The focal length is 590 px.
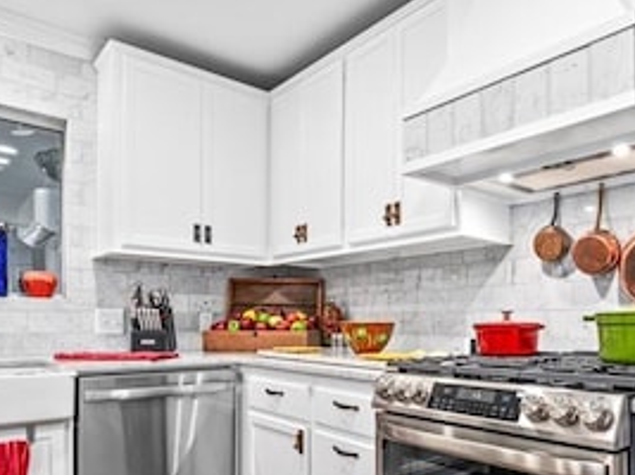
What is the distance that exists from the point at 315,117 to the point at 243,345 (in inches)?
48.3

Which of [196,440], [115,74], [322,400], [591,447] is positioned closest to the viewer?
[591,447]

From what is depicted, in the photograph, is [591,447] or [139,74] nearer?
[591,447]

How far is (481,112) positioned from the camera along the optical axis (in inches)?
74.4

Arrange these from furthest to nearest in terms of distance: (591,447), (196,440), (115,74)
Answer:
(115,74) > (196,440) > (591,447)

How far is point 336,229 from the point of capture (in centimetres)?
290

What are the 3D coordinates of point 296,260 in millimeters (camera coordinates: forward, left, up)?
(3249, 82, -139)

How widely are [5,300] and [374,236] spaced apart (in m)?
1.77

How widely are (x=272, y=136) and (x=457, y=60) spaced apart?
157 centimetres

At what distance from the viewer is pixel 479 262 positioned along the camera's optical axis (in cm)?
251

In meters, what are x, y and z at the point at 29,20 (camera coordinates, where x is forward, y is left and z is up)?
(3.26, 1.29, 0.99)

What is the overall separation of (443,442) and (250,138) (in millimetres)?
2339

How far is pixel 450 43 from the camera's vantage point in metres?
2.18

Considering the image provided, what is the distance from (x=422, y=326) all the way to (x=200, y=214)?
51.9 inches

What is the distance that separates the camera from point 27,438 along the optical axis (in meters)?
2.37

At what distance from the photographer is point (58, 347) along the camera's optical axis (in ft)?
10.3

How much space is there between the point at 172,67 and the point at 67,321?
1377mm

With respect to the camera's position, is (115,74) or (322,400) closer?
(322,400)

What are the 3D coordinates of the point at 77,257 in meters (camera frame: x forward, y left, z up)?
(3.28, 1.16, -0.13)

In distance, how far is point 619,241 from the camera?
1943mm

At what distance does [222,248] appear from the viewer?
332 centimetres

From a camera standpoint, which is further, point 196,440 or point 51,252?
point 51,252

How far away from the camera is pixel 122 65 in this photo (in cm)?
320
